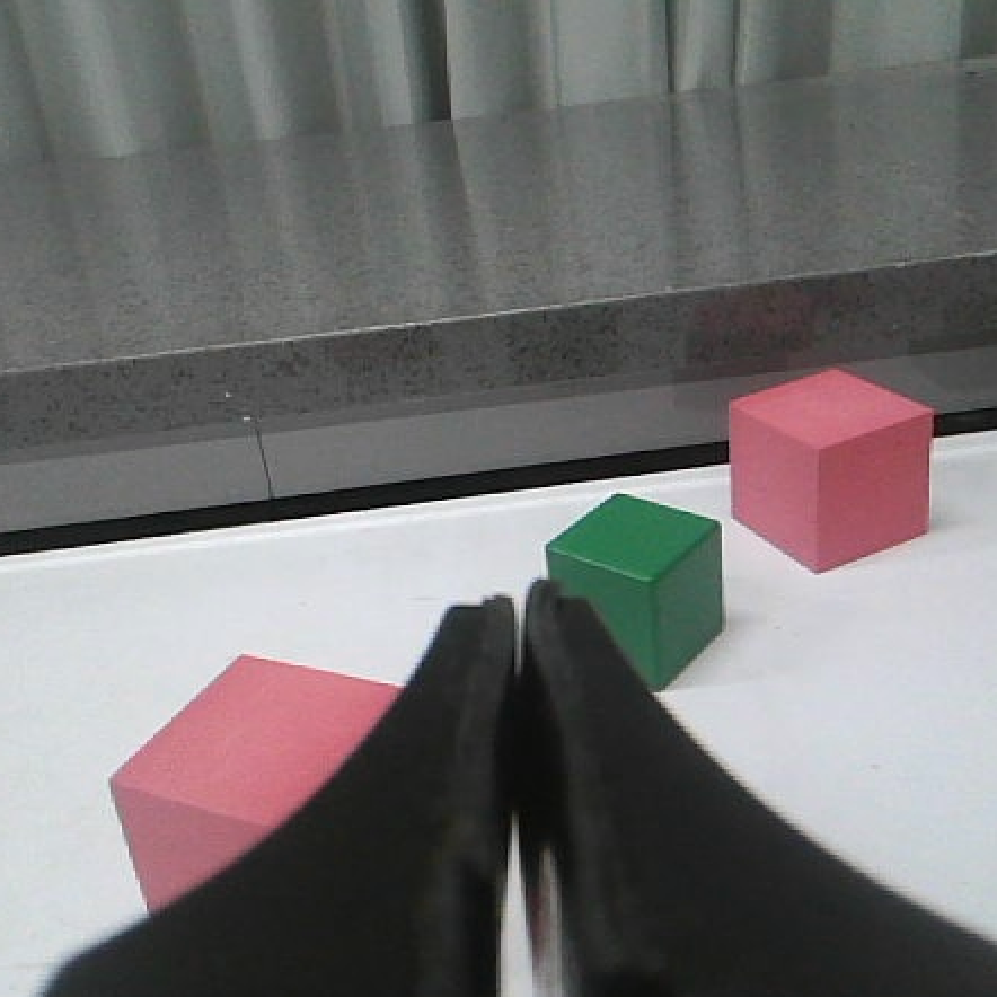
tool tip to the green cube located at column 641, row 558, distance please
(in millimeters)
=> 291 mm.
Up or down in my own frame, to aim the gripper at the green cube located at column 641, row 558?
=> Down.
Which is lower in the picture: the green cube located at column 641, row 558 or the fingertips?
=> The fingertips.
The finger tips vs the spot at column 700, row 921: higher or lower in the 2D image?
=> Higher.
